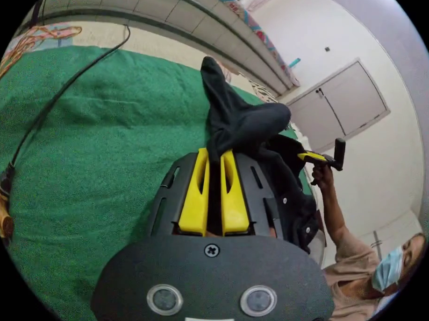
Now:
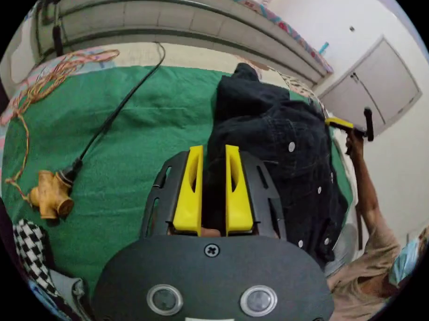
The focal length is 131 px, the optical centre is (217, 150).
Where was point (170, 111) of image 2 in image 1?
[117, 105]
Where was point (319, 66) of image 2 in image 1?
[287, 79]
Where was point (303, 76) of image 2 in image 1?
[269, 86]
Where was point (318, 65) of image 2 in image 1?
[285, 77]
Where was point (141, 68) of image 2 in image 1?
[98, 50]
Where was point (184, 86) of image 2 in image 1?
[141, 75]
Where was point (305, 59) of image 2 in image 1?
[275, 70]
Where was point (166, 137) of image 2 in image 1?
[107, 140]
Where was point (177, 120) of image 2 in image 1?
[124, 118]
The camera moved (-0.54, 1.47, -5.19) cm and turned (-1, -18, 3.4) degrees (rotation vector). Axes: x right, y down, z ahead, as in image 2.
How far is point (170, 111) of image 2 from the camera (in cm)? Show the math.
Match in image 1: (117, 105)
Lens distortion: too large to triangulate
Estimated depth: about 25.7 cm
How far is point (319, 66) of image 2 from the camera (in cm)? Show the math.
Match in image 1: (287, 79)
Lens distortion: too large to triangulate
Estimated depth: about 134.8 cm
